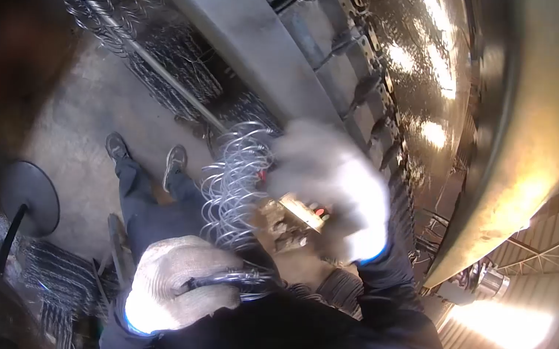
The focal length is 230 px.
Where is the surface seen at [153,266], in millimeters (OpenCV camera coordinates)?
(-100, 75, 150)

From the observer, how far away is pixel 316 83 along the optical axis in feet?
0.709

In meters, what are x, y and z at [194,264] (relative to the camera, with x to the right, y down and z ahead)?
(-0.064, 0.069, 0.155)

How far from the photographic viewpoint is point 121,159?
2.851 feet

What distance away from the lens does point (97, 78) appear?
2.366 feet

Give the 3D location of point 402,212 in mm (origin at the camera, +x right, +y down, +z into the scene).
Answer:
(358, 116, 583)

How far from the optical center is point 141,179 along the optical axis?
82.5 cm

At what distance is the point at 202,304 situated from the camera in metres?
0.166

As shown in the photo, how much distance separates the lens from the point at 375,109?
0.296 metres

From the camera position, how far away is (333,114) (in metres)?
0.247

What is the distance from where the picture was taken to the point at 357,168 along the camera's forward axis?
191 millimetres

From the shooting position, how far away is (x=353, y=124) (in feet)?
0.913
